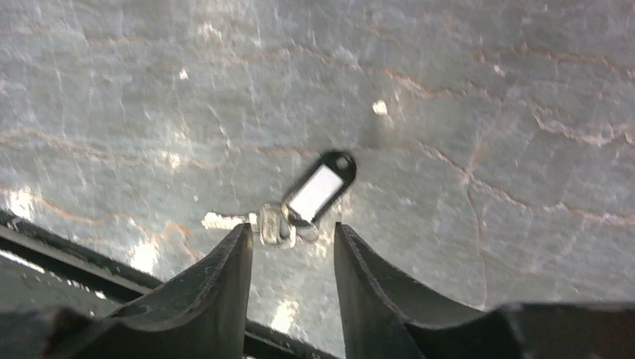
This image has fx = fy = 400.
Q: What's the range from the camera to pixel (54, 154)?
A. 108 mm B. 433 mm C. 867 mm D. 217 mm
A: D
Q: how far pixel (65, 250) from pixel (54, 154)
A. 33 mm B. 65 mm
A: B
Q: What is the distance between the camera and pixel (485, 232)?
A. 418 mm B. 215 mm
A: B
